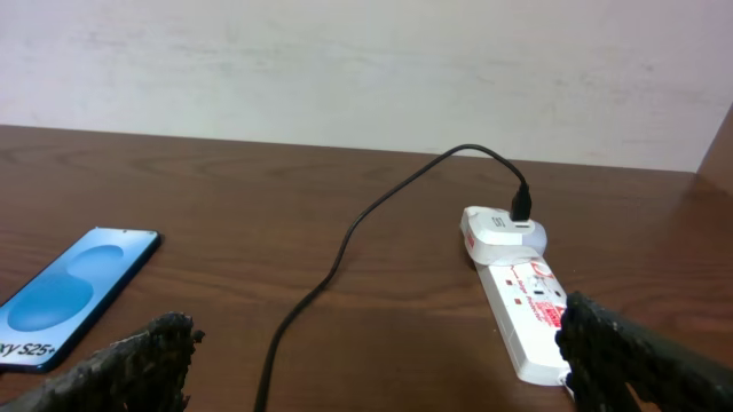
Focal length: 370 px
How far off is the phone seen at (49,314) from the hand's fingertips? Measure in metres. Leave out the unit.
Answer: 0.309
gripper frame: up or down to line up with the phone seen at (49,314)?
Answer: down
